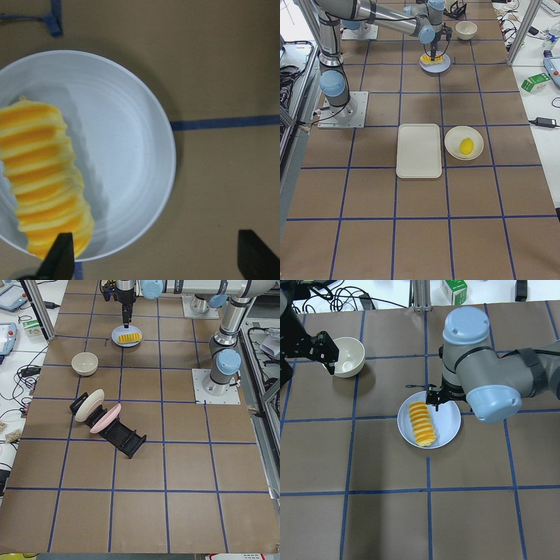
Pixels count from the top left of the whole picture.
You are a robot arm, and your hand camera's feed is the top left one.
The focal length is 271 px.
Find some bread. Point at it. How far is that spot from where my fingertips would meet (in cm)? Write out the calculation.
Where the fingertips would meet: at (153, 237), depth ≈ 16.0 cm
Bread: at (41, 178), depth ≈ 22.9 cm
Forward = object depth − fingertip depth = 22.9 − 16.0 = 6.9 cm
Right of the fingertips ≈ -8.9 cm
Down from the fingertips ≈ -2.5 cm
Straight-line distance = √(forward² + right² + down²) = √(6.9² + (-8.9)² + (-2.5)²) = 11.5 cm
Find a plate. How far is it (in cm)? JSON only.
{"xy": [121, 146], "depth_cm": 27.2}
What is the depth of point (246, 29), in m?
0.252
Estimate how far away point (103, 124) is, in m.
0.268
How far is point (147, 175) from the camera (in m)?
0.273
